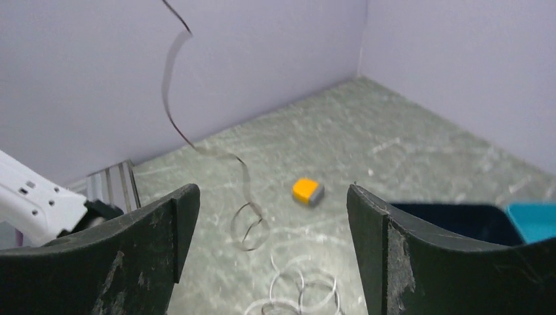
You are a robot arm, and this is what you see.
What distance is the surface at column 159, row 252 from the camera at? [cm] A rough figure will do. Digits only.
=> 10
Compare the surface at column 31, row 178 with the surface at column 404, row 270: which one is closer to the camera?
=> surface at column 404, row 270
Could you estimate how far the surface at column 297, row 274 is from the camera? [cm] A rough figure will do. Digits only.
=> 44
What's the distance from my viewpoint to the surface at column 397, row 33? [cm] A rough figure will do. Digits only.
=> 72
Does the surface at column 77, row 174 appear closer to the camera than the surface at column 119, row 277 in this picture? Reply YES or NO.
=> NO
